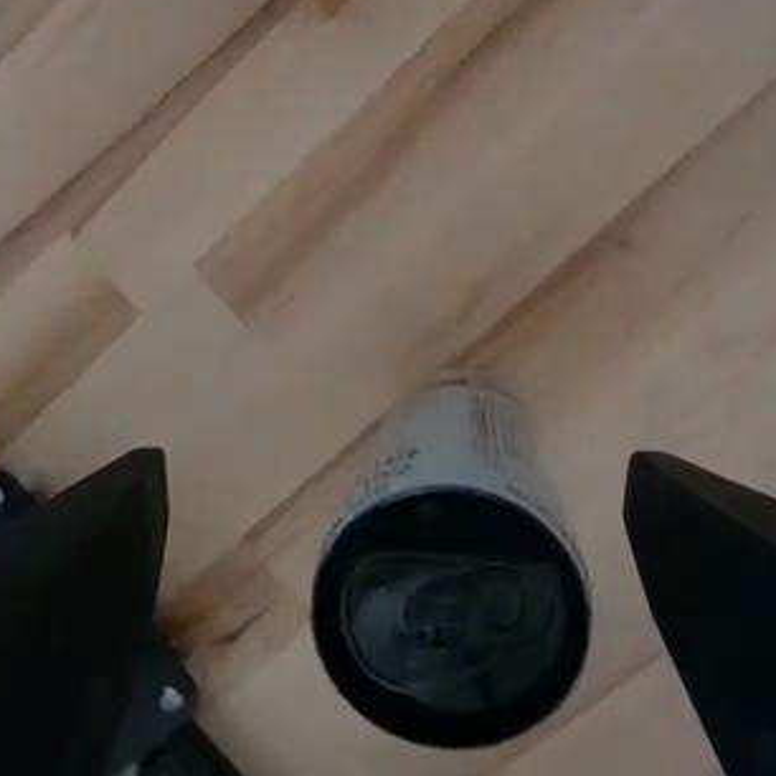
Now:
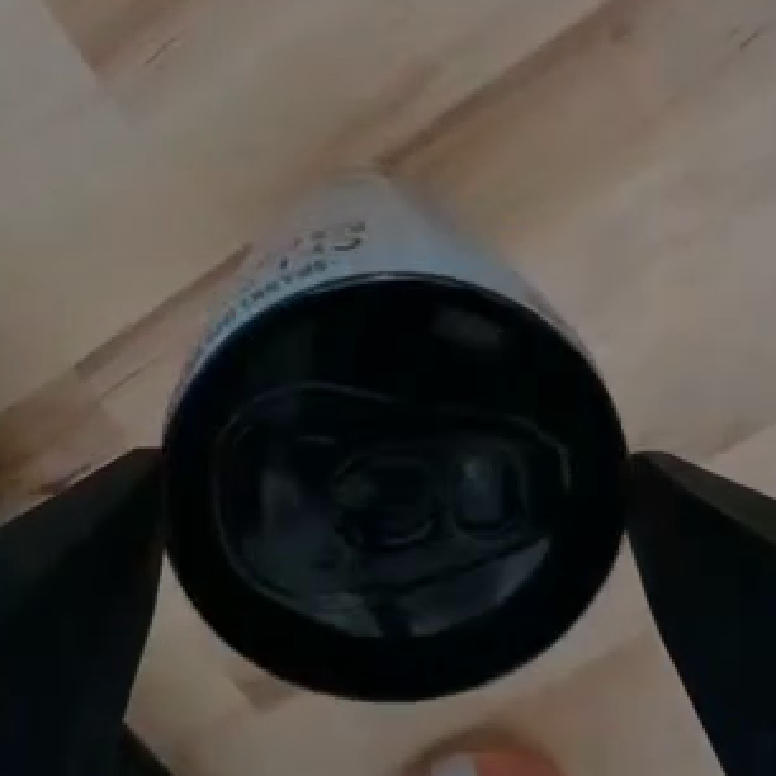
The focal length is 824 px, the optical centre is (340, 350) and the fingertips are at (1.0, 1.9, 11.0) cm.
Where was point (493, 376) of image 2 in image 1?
[506, 539]
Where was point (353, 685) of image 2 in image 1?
[445, 740]
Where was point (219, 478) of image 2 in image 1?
[345, 612]
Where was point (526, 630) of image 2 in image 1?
[541, 691]
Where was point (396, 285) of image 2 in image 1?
[435, 494]
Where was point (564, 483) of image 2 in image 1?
[554, 599]
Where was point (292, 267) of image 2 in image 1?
[371, 486]
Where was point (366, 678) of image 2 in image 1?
[452, 735]
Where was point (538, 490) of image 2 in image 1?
[540, 604]
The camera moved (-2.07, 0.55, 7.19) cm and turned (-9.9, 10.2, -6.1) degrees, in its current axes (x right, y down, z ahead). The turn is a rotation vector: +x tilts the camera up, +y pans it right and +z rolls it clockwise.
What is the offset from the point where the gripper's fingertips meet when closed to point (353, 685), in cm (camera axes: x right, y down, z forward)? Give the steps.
Match in image 1: (445, 740)
Lens distortion: small
With the camera's turn undone = (445, 740) rotated by (9.9, -10.2, 6.1) degrees = (264, 577)
Disparity in y = 577 - 685 = -108 px
Pixels from centre = 577 - 350 = 227 px
Depth = (focal length * move down - pixels from centre * move ahead) / disparity = (824 * 0.55 - 227 * 7.19) / (-108) = (453.2 - 1632.13) / (-108) = -1178.93 / (-108) = 10.9 cm
Right of the camera = (x - centre x) * depth / focal length = (353 - 340) * 10.9 / 824 = 0.2 cm
Down from the camera = (y - centre y) * depth / focal length = (685 - 350) * 10.9 / 824 = 4.4 cm
Offset = (right, down, depth) - fingertips = (0.2, 4.4, 10.9) - (1.0, 1.9, 11.0) = (-0.8, 2.5, -0.1) cm
If I closed now, would that point be between the fingertips? no
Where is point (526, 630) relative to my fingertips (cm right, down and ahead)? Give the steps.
Match in image 1: (541, 691)
Lens distortion: small
With the camera's turn undone = (541, 691) rotated by (9.9, -10.2, 6.1) degrees = (357, 538)
Disparity in x = 357 - 526 = -169 px
Pixels from centre = 357 - 340 = 17 px
Depth = (focal length * move right - pixels from centre * move ahead) / disparity = (824 * (-2.07) - 17 * 7.19) / (-169) = (-1705.68 - 122.23) / (-169) = -1827.91 / (-169) = 10.8 cm
Right of the camera = (x - centre x) * depth / focal length = (526 - 340) * 10.8 / 824 = 2.4 cm
Down from the camera = (y - centre y) * depth / focal length = (630 - 350) * 10.8 / 824 = 3.7 cm
Offset = (right, down, depth) - fingertips = (2.4, 3.7, 10.8) - (1.0, 1.9, 11.0) = (1.4, 1.8, -0.2) cm
If I closed now, would that point be between the fingertips? maybe
